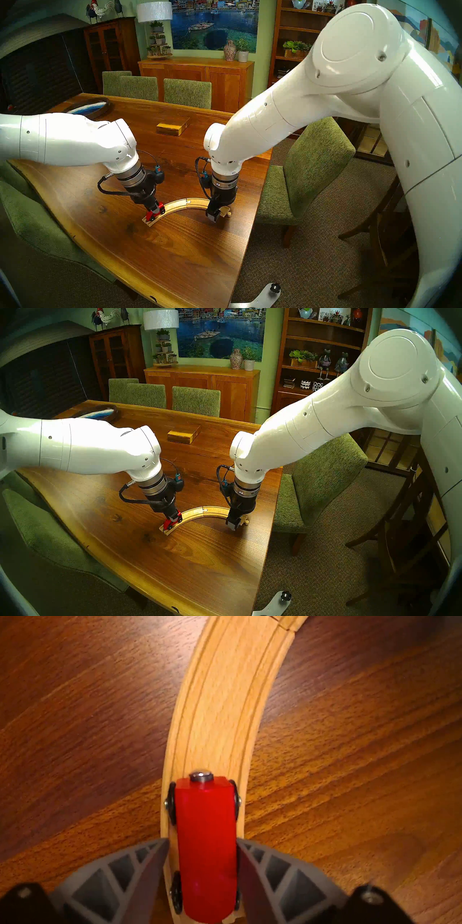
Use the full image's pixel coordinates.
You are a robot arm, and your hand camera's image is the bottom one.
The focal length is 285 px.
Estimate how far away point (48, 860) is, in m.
0.146
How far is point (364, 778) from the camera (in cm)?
14.8
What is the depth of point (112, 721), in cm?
14.1
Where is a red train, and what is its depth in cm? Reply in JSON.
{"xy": [204, 850], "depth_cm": 11.7}
